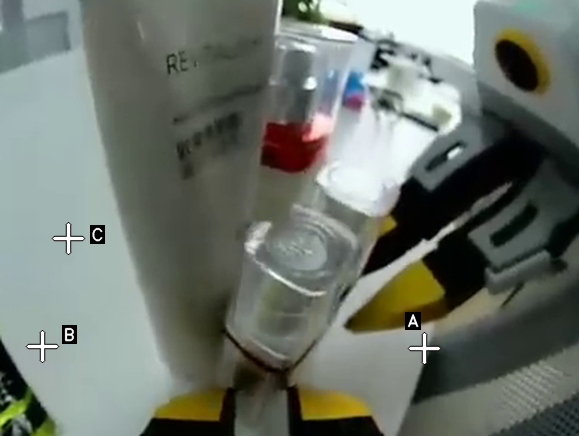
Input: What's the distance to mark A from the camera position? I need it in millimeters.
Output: 202 mm
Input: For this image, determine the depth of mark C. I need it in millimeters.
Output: 206 mm
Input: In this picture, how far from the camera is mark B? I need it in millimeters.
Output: 137 mm
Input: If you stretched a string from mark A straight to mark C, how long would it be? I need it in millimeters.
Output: 284 mm
